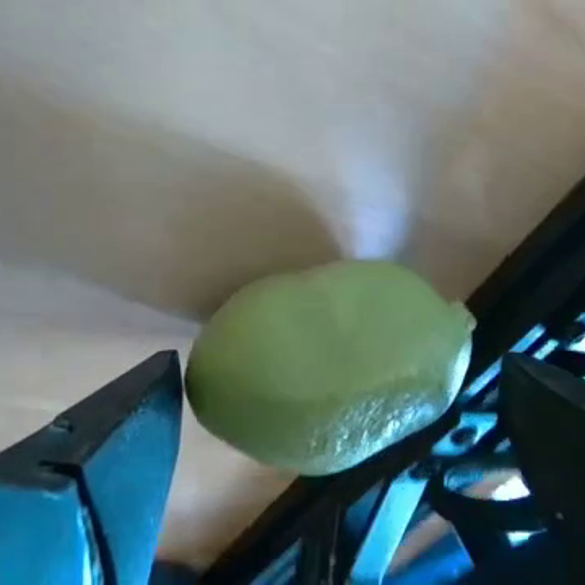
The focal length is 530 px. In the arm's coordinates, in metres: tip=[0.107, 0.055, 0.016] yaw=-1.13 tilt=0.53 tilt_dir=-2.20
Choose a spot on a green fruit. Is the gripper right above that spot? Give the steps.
Green fruit: pixel (330, 364)
Where the gripper would land: (352, 383)
Gap right in the image ≈ -0.004 m
Gap up in the image ≈ 0.004 m
Image right, in the arm's axes = (cos(yaw), sin(yaw)) = (cos(-1.13), sin(-1.13)) = (0.427, -0.904)
Image up, in the arm's axes = (-sin(yaw), cos(yaw)) = (0.904, 0.427)
Move = gap right · image right + gap up · image up = -0.004 · (0.427, -0.904) + 0.004 · (0.904, 0.427) = (0.002, 0.005) m
New position = tip + move = (0.107, 0.055) + (0.002, 0.005) = (0.109, 0.060) m
Length of the move = √(0.002² + 0.005²) = 0.005 m
Lined up (within 0.02 m)? 0.005 < 0.02, so yes
